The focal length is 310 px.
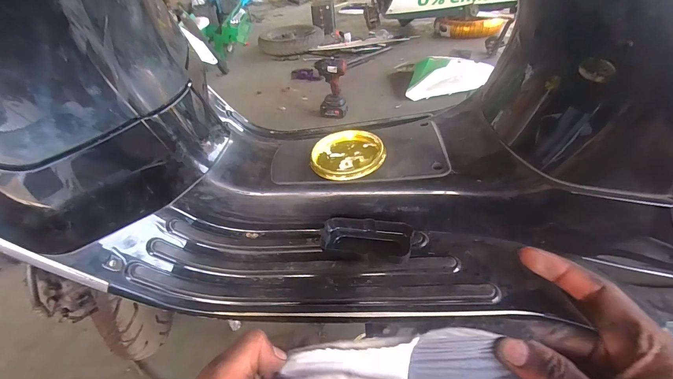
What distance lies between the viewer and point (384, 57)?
187.2 centimetres

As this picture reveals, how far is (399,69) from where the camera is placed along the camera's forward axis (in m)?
1.70

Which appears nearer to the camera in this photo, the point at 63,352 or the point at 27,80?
the point at 27,80

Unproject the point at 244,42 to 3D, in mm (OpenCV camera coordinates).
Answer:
(-631, -1002, 2119)

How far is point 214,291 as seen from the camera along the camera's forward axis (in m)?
0.37

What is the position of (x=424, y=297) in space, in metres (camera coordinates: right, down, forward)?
(0.094, 0.116, 0.333)

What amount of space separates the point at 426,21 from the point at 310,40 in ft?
3.05

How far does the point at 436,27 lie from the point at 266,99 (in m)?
1.42

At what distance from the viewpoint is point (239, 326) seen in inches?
27.74

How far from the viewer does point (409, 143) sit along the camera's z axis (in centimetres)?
42.6

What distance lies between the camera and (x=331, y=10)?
90.23 inches

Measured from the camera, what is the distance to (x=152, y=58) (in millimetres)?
362

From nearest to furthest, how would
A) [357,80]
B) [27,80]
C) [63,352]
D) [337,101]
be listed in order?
1. [27,80]
2. [63,352]
3. [337,101]
4. [357,80]

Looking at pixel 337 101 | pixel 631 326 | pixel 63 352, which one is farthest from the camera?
pixel 337 101

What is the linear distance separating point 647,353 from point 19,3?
0.49 m

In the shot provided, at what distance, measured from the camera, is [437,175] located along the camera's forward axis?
1.252ft

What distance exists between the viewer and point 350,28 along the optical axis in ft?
7.69

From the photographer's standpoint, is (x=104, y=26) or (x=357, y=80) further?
(x=357, y=80)

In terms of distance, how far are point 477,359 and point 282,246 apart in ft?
0.91

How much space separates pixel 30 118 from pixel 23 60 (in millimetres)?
49

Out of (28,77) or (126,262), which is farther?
(126,262)

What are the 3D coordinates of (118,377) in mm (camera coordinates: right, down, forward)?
(-483, 416, 686)

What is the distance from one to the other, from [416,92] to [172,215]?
128.4 centimetres
